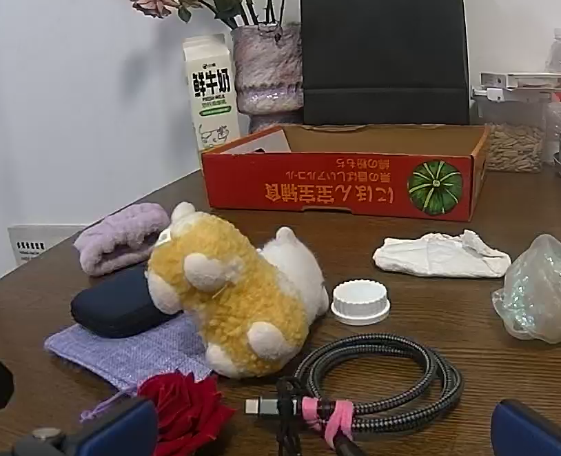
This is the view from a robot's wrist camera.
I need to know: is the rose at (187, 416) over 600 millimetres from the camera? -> no
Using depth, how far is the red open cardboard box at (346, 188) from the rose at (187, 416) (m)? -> around 0.375 metres
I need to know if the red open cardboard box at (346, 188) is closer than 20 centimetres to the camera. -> no
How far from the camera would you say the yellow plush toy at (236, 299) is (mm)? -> around 269 millimetres
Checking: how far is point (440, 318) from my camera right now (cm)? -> around 33.5 centimetres
